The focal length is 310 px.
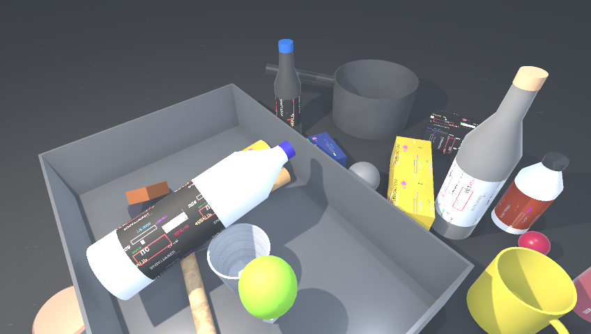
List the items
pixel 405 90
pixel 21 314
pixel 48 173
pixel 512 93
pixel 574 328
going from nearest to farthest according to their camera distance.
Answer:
1. pixel 512 93
2. pixel 574 328
3. pixel 21 314
4. pixel 48 173
5. pixel 405 90

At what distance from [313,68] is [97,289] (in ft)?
2.792

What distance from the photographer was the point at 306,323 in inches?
17.57

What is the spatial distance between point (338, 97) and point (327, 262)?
399 mm

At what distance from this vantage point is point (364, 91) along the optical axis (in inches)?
34.40

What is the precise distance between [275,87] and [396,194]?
1.120 feet

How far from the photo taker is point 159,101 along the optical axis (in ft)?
2.951

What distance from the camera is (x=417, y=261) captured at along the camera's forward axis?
0.462 meters

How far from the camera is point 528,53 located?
1081mm

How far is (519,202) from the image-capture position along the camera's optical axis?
0.511 metres

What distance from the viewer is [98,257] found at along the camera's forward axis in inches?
14.98

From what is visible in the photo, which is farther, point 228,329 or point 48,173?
point 48,173

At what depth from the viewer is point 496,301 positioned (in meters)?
0.399

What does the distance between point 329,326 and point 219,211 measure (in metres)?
0.230

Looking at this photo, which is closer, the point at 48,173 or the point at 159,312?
the point at 159,312

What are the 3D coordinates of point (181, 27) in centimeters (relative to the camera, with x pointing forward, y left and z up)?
(133.0, 49.4, 60.6)

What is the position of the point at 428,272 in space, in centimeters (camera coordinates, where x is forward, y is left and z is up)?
(45.3, -19.6, -15.6)
